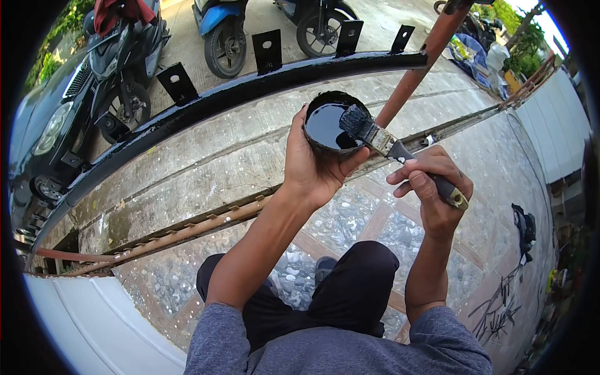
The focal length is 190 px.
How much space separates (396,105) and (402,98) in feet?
0.102

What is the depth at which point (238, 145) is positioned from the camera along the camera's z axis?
1003 mm

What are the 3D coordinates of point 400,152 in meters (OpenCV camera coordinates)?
(0.101, -0.030, 0.181)

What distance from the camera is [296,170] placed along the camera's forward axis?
0.706 ft

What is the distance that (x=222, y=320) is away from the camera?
0.201 metres

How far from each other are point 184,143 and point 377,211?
1.147 m

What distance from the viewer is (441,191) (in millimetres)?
162

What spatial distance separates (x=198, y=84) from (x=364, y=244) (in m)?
1.539

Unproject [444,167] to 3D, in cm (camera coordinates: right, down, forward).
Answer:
(13.7, -1.3, 14.9)

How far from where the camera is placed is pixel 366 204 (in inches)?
33.17

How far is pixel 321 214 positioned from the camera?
2.708ft

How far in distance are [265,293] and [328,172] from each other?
1.111 feet

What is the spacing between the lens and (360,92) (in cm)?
117.9

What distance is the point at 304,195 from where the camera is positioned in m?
0.224

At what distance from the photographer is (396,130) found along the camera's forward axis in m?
1.056

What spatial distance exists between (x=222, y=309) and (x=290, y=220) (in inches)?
6.96

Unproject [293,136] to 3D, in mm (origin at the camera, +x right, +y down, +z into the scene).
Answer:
(-12, -54, 228)
